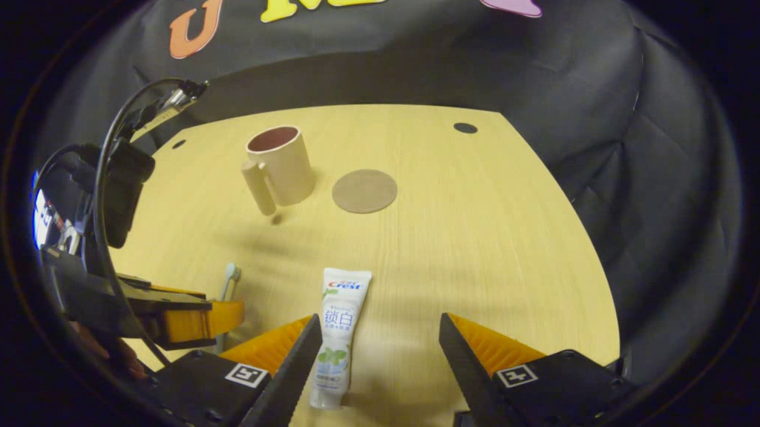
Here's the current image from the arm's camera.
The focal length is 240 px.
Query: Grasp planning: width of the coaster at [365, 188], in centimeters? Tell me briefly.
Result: Just about 9.2 centimetres.
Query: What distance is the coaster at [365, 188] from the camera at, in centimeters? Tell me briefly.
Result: 34.2 centimetres or so.
